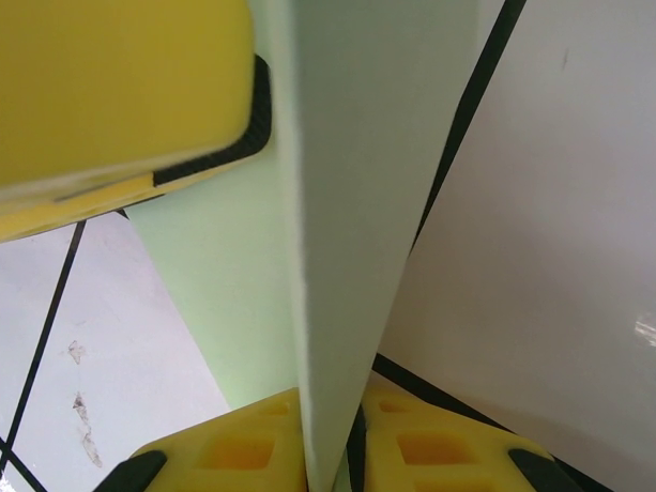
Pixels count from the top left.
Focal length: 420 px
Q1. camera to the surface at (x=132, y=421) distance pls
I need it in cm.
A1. 12.3 centimetres.

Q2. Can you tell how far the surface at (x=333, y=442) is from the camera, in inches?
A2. 2.7 inches.

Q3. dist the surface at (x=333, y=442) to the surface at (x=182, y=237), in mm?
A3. 71 millimetres.

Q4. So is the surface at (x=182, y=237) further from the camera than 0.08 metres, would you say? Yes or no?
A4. Yes.

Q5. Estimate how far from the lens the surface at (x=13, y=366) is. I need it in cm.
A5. 14.9 centimetres.

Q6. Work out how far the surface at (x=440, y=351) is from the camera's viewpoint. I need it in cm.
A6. 8.7 centimetres.

